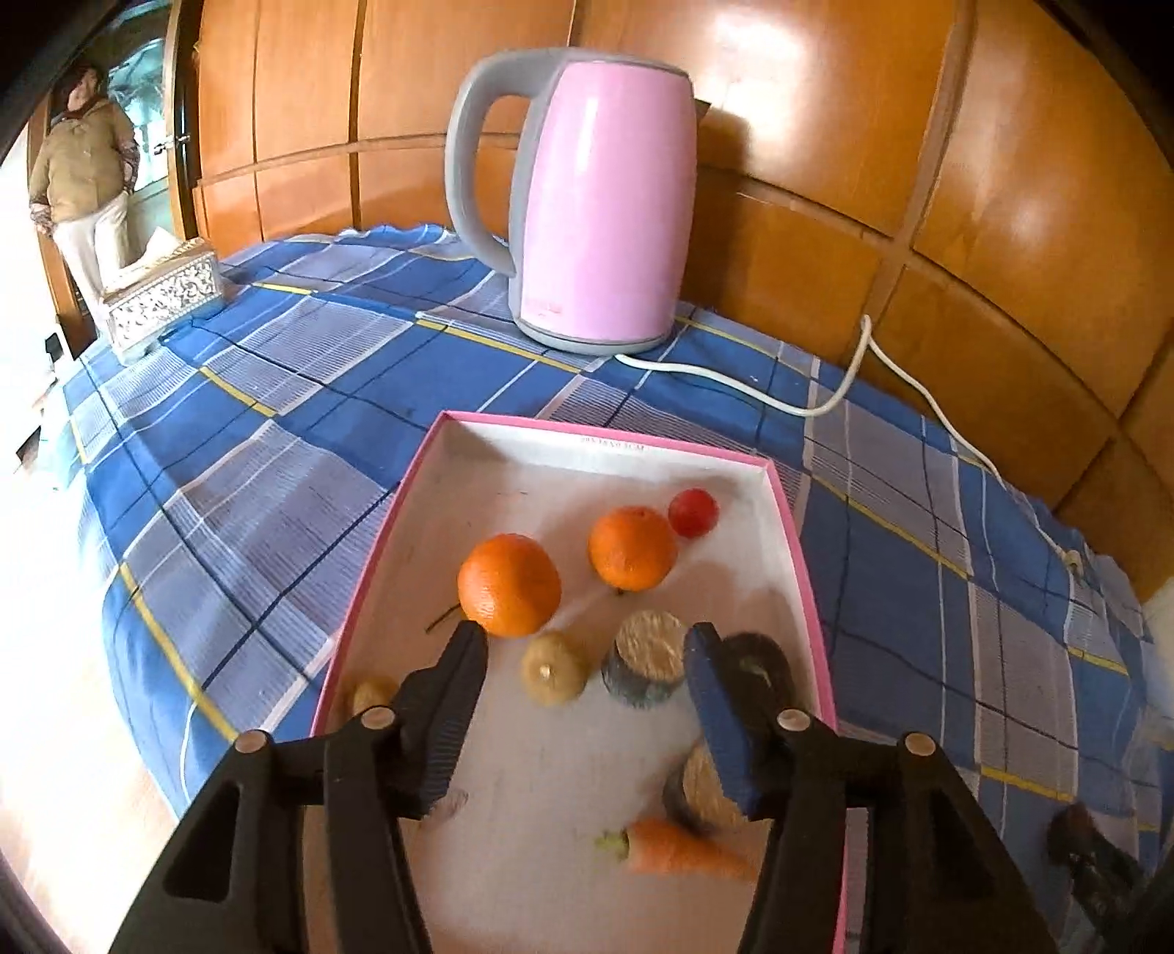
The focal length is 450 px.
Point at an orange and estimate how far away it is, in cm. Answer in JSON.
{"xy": [507, 584], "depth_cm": 16.1}
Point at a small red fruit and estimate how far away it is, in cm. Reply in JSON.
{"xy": [690, 511], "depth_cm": 21.7}
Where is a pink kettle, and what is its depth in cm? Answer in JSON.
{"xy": [605, 166], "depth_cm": 23.6}
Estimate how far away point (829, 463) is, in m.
0.298
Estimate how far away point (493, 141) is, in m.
0.417
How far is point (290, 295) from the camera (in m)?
0.406
